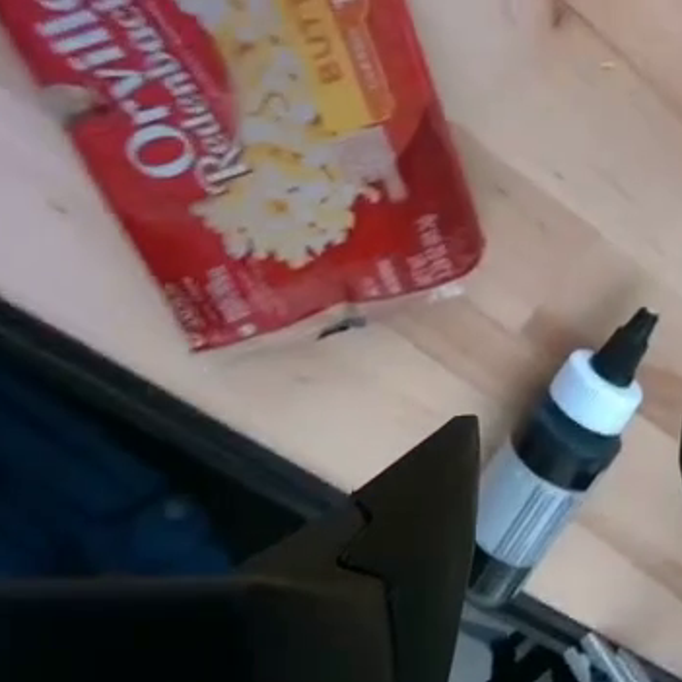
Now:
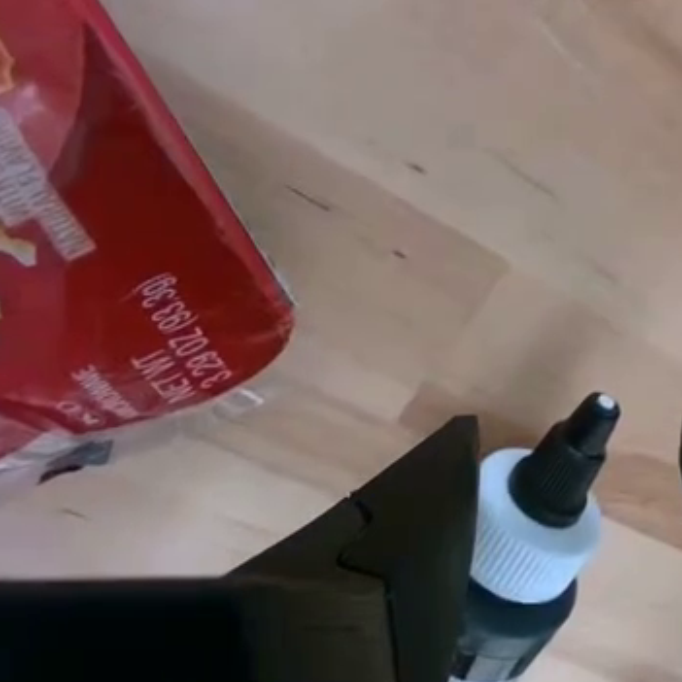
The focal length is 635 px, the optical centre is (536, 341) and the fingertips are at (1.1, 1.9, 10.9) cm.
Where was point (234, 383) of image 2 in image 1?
[452, 278]
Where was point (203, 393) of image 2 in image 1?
[435, 282]
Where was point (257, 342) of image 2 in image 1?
[469, 257]
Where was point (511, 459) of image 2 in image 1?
[589, 351]
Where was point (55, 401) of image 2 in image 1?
[363, 276]
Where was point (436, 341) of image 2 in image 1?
[552, 278]
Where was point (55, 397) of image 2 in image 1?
[364, 274]
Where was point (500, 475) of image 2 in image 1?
[584, 357]
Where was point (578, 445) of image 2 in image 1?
[633, 336]
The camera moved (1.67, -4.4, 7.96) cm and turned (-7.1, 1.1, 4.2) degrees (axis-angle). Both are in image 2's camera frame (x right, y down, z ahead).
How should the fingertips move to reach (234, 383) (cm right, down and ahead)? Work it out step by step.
In image 1: (452, 278)
Lens distortion: small
With the camera's turn undone = (452, 278) rotated by (7.1, -1.1, -4.2) degrees = (430, 204)
Disparity in x = 430 - 234 = 196 px
Pixels from centre = 430 - 536 = -106 px
Depth = (focal length × move right - pixels from centre × move ahead) / disparity = (635 × 1.67 - (-106) × 7.96) / 196 = (1060.45 - (-843.76)) / 196 = 1904.21 / 196 = 9.7 cm
Right of the camera = (x - centre x) × depth / focal length = (234 - 536) × 9.7 / 635 = -4.6 cm
Down from the camera = (y - centre y) × depth / focal length = (383 - 341) × 9.7 / 635 = 0.6 cm
From the fingertips = (right, down, depth) - fingertips = (-4.6, 0.6, 9.7) - (1.1, 1.9, 10.9) = (-5.7, -1.3, -1.2) cm
Would closing now pinch that exact spot? no
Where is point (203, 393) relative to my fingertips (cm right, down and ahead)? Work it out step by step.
In image 1: (435, 282)
Lens distortion: small
With the camera's turn undone = (435, 282) rotated by (7.1, -1.1, -4.2) degrees = (413, 209)
Disparity in x = 413 - 203 = 210 px
Pixels from centre = 413 - 536 = -123 px
Depth = (focal length × move right - pixels from centre × move ahead) / disparity = (635 × 1.67 - (-123) × 7.96) / 210 = (1060.45 - (-979.08)) / 210 = 2039.53 / 210 = 9.7 cm
Right of the camera = (x - centre x) × depth / focal length = (203 - 536) × 9.7 / 635 = -5.1 cm
Down from the camera = (y - centre y) × depth / focal length = (393 - 341) × 9.7 / 635 = 0.8 cm
From the fingertips = (right, down, depth) - fingertips = (-5.1, 0.8, 9.7) - (1.1, 1.9, 10.9) = (-6.2, -1.1, -1.2) cm
Would closing now pinch that exact spot? no
